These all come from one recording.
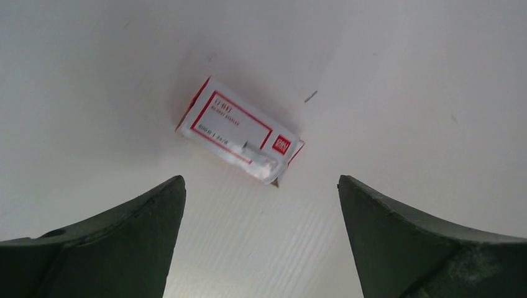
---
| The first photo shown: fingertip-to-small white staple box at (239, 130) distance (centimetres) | 3 |
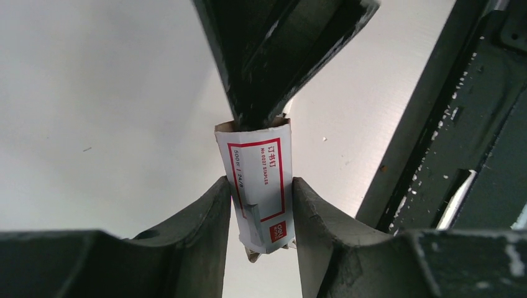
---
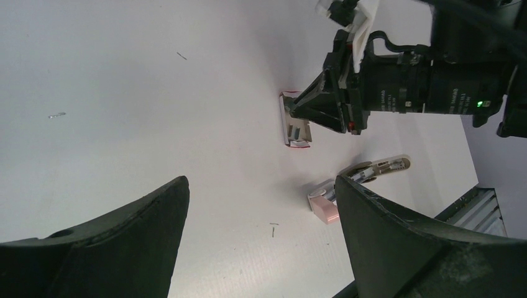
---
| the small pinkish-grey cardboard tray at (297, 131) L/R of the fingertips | right |
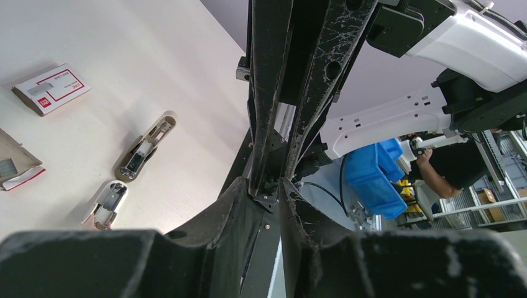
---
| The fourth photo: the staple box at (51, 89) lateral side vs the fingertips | left |
